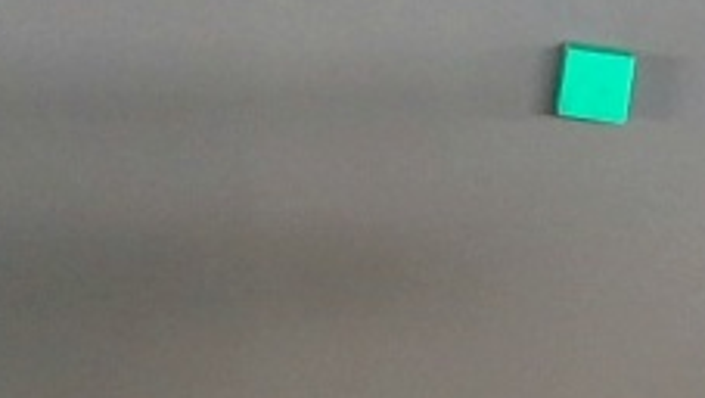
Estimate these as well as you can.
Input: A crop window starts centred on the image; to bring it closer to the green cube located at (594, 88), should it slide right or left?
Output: right
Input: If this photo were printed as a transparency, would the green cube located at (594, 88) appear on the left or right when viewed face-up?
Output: right
